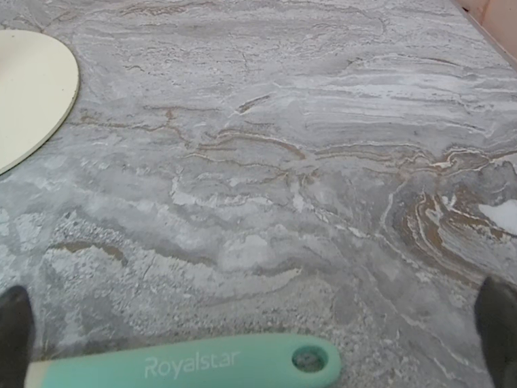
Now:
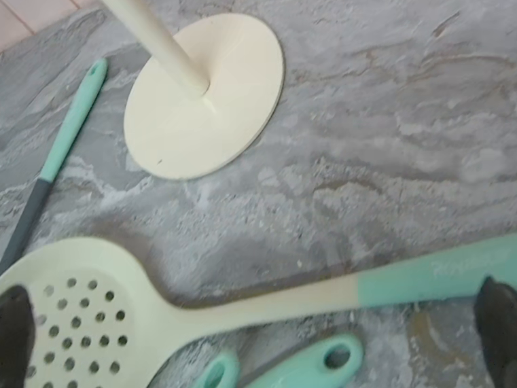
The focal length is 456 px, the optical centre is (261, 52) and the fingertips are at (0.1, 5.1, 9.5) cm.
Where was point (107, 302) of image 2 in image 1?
out of view
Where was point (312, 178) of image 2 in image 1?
[52, 233]
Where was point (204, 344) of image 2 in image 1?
out of view
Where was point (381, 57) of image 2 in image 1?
[180, 118]
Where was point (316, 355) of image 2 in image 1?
out of view
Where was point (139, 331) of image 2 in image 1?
out of view
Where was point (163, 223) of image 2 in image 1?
out of view
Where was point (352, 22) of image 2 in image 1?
[164, 77]
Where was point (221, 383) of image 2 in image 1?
out of view
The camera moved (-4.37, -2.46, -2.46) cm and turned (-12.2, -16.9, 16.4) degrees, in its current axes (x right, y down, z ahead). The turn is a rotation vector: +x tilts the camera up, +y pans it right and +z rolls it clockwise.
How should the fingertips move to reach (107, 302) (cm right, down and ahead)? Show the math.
In image 1: out of view, so can't triangulate
Depth ≈ 28.0 cm
Right of the camera ≈ -9.5 cm
Down from the camera ≈ 14.3 cm
Offset = (right, down, depth) - fingertips = (-9.5, 14.3, 28.0) - (0.1, 5.1, 9.5) = (-9.6, 9.2, 18.5) cm
Is that point where the fingertips would close? no
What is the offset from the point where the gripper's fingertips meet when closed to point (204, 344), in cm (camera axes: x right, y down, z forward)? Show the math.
In image 1: out of view, so can't triangulate
Depth ≈ 25.4 cm
Right of the camera ≈ -3.1 cm
Down from the camera ≈ 15.2 cm
Offset = (right, down, depth) - fingertips = (-3.1, 15.2, 25.4) - (0.1, 5.1, 9.5) = (-3.2, 10.1, 15.9) cm
Is that point where the fingertips would close? no
